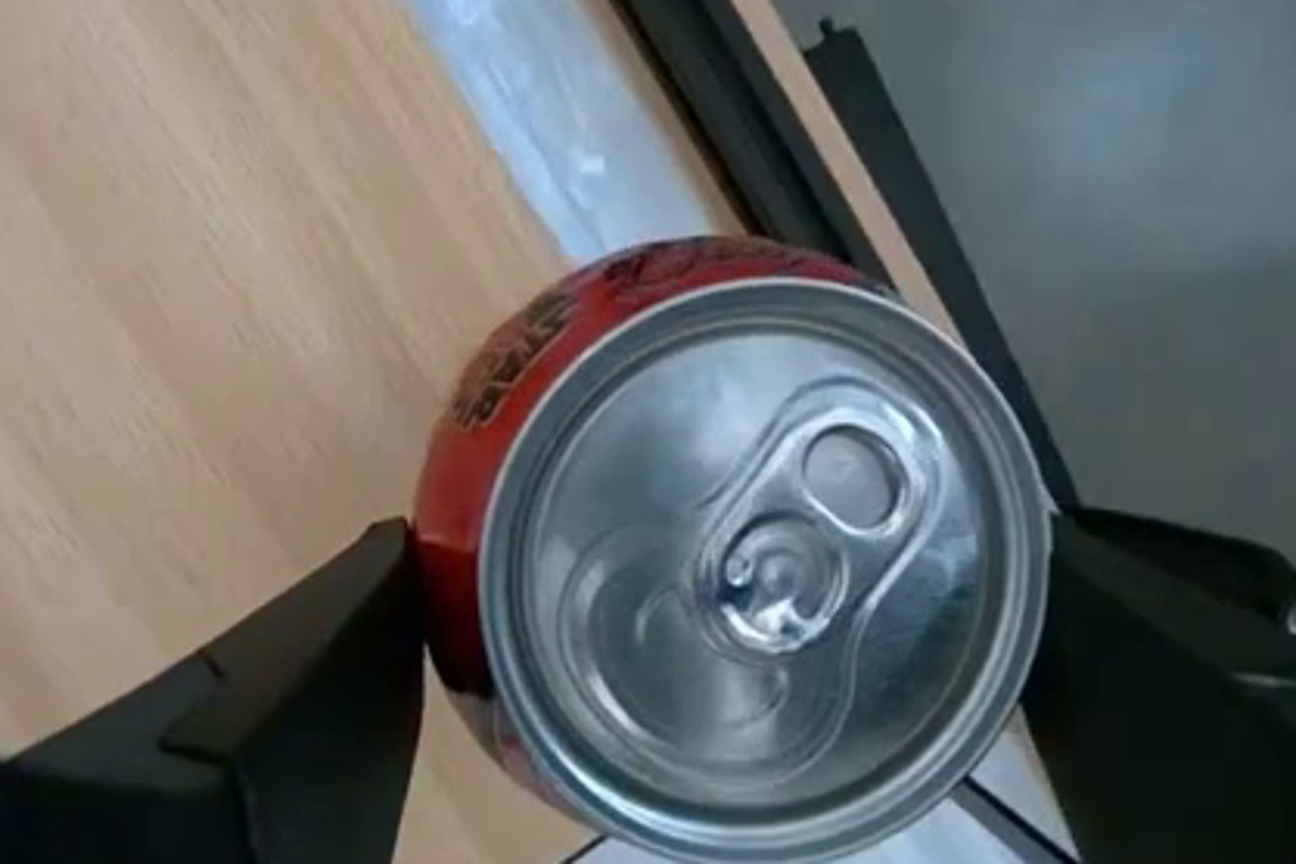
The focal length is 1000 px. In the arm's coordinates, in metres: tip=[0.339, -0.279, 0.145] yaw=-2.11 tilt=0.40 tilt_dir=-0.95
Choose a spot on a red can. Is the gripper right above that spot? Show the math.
Red can: pixel (741, 595)
Spot straight below the gripper: (722, 590)
Error right in the image ≈ -0.002 m
Error up in the image ≈ 0.002 m
Image right, in the arm's axes = (cos(yaw), sin(yaw)) = (cos(-2.11), sin(-2.11)) = (-0.513, -0.858)
Image up, in the arm's axes = (-sin(yaw), cos(yaw)) = (0.858, -0.513)
Move = error right × image right + error up × image up = -0.002 × (-0.513, -0.858) + 0.002 × (0.858, -0.513) = (0.003, 0.001) m
New position = tip + move = (0.339, -0.279) + (0.003, 0.001) = (0.342, -0.278) m
Distance to move = √(0.003² + 0.001²) = 0.003 m
Lined up (within 0.02 m)? 0.003 < 0.02, so yes
